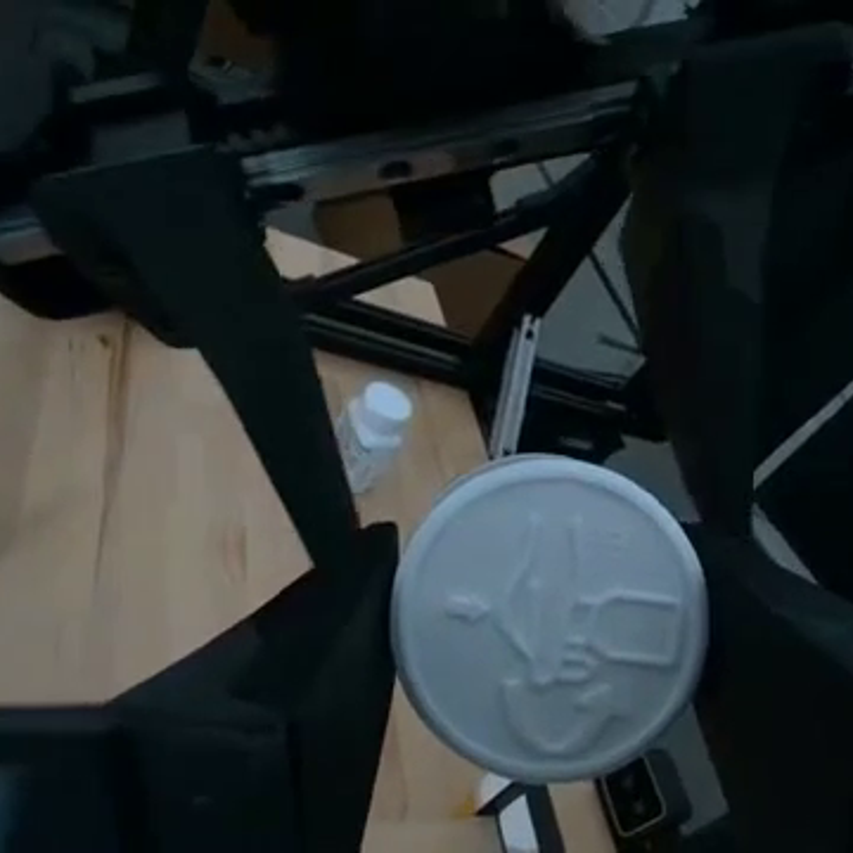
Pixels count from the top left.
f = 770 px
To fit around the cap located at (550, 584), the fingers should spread 0.037 metres.
